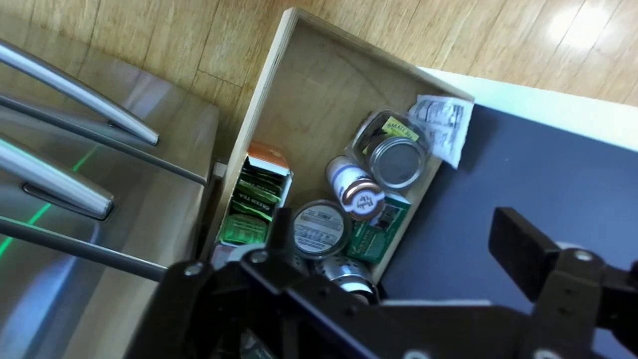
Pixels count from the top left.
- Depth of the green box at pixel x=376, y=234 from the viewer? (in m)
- around 0.667 m
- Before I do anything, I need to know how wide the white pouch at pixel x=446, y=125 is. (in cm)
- around 9.8 cm
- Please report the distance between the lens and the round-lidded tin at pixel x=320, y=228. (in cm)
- around 65.9 cm
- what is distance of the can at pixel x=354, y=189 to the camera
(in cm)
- around 56.6 cm
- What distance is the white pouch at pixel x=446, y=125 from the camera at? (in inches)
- around 24.0 in
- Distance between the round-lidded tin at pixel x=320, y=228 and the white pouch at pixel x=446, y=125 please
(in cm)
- around 28.0 cm
